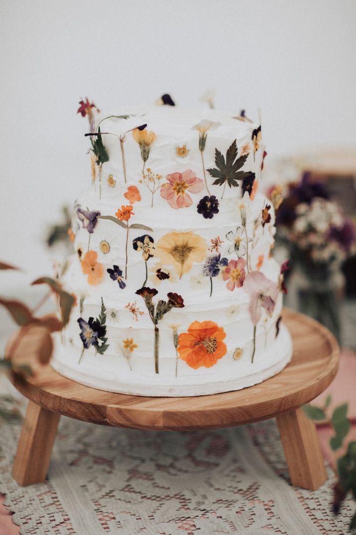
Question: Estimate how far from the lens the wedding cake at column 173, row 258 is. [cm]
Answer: 81.0 centimetres

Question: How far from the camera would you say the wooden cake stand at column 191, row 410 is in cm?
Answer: 78.2 centimetres

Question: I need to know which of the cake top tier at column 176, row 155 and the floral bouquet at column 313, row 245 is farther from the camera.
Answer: the floral bouquet

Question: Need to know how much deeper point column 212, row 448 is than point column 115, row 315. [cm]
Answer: 16.4 centimetres

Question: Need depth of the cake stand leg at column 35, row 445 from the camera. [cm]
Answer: 88.5 centimetres

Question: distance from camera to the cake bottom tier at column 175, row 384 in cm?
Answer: 81.6 centimetres

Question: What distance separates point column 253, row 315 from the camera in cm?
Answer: 84.7 centimetres

